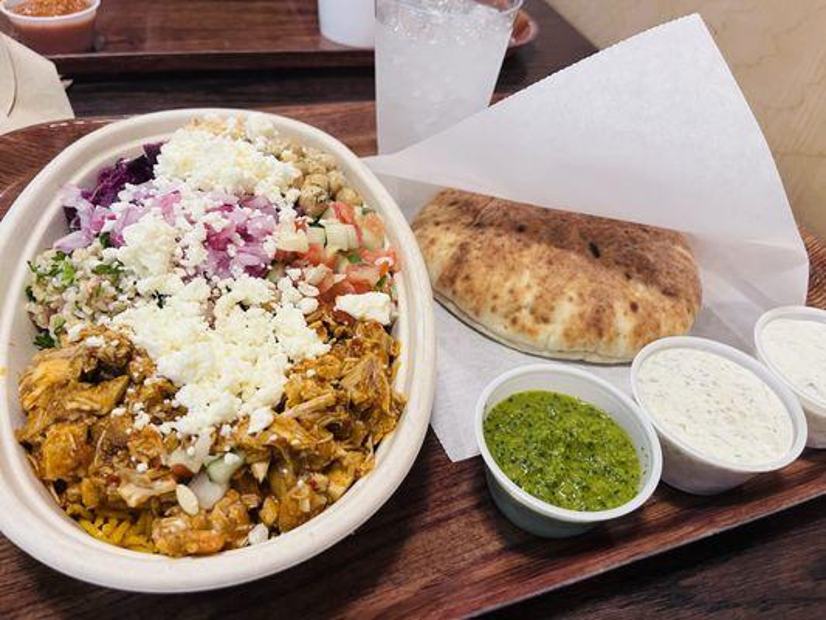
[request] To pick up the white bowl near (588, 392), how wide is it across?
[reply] roughly 7 cm
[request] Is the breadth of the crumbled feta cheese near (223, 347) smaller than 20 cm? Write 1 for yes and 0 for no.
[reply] 1
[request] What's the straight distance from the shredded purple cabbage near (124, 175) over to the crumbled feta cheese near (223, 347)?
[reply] roughly 13 cm
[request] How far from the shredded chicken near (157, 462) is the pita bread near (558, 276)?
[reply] roughly 22 cm
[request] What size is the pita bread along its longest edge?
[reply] roughly 15 cm
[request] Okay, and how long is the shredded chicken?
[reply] roughly 14 cm
